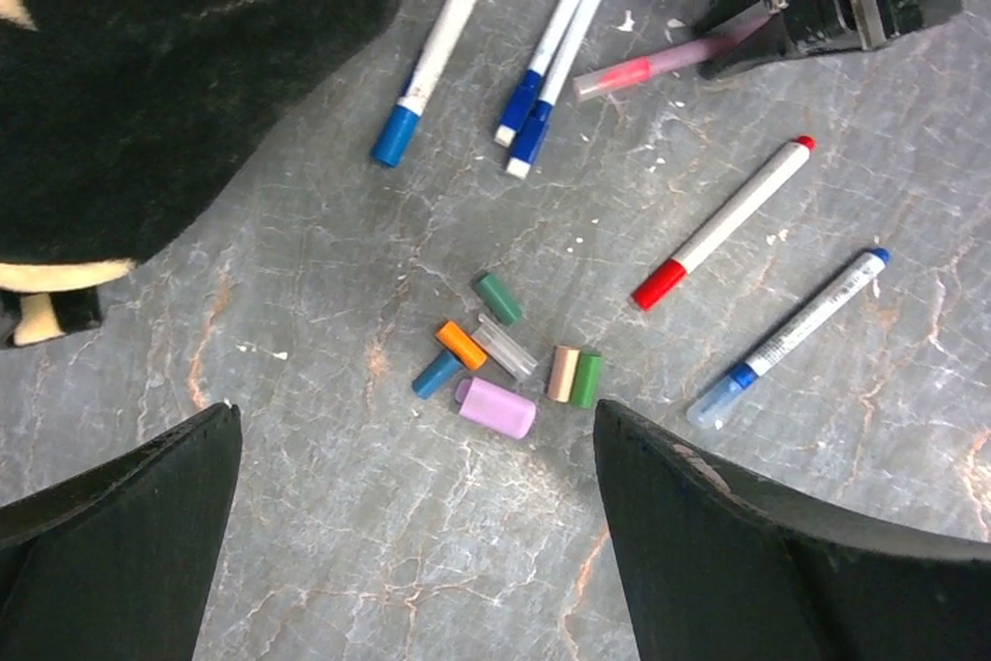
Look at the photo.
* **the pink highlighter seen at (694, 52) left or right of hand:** right
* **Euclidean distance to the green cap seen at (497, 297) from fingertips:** 20 centimeters
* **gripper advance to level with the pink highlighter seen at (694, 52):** 24 centimeters
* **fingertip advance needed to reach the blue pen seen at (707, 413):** 10 centimeters
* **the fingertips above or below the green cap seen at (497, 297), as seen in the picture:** below
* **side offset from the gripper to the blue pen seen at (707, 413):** 16 centimeters to the right
